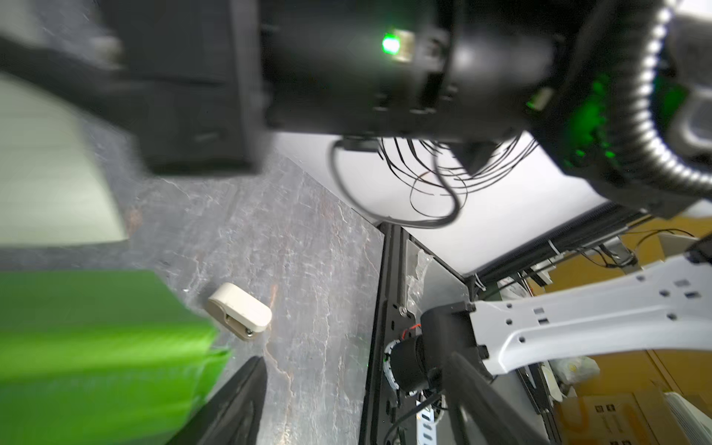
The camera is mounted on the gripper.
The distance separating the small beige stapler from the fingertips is 20.0 cm.
